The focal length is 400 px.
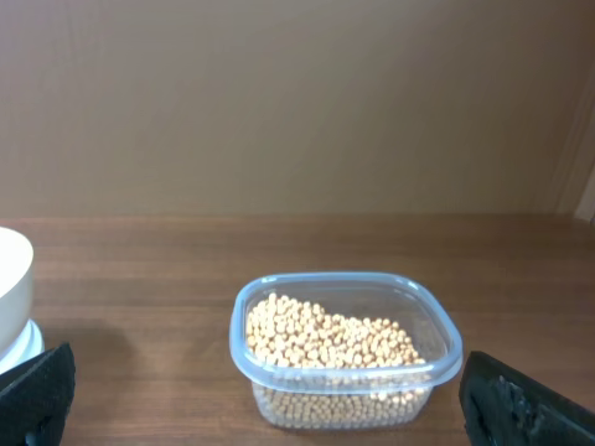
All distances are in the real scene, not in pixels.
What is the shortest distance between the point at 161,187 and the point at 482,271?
459 millimetres

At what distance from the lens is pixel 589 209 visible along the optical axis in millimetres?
679

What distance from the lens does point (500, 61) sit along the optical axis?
58.4 cm

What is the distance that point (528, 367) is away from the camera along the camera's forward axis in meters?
0.365

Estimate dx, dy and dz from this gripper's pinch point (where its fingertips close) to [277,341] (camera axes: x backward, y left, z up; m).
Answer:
(-0.210, 0.009, -0.055)

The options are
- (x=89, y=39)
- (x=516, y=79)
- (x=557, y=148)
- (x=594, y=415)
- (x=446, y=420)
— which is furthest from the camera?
(x=557, y=148)

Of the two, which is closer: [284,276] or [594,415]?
[594,415]

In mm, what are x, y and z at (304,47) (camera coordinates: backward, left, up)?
(-542, -8, 236)

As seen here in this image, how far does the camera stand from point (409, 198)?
25.92 inches

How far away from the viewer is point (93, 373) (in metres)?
0.324

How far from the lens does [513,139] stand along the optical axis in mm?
637

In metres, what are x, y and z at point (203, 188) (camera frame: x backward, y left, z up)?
(-0.609, 0.145, 0.052)

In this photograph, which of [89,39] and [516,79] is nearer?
[89,39]

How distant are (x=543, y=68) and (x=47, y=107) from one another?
2.308 ft

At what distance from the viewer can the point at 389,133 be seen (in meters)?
0.609

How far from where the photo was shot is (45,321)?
0.379 meters

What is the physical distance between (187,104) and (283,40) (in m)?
0.157

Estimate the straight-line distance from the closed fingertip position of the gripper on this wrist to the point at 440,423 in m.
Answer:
0.266

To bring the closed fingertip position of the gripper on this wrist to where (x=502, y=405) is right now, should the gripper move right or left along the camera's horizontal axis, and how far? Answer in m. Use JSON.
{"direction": "right", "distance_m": 0.047}

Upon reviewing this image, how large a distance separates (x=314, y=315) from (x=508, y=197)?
488 millimetres

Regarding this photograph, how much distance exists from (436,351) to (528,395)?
0.794 ft

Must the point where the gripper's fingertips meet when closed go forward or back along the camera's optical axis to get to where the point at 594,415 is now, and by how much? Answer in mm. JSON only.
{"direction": "back", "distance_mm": 27}

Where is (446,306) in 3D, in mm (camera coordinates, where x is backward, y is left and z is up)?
(-440, -158, -89)

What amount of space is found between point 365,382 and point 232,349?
0.286ft

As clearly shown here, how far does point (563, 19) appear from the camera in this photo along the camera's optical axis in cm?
57.1

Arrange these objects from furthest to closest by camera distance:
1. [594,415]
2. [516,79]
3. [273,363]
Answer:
[516,79] > [273,363] > [594,415]

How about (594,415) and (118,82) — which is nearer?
(594,415)
